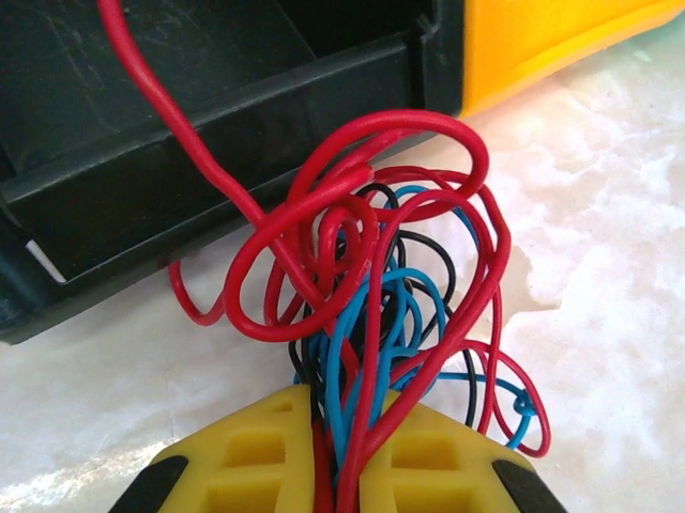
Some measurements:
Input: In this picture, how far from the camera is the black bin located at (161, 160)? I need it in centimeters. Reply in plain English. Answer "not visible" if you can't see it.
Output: From where the picture was taken, the black bin located at (161, 160) is about 7.8 centimetres away.
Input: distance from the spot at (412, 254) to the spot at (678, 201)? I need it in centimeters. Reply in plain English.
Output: Measured point to point, the spot at (412, 254) and the spot at (678, 201) are 11.8 centimetres apart.
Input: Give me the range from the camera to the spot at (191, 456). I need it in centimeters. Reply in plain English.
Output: From the look of it, the spot at (191, 456) is 6.4 centimetres from the camera.
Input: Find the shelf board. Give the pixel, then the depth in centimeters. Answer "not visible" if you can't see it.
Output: not visible
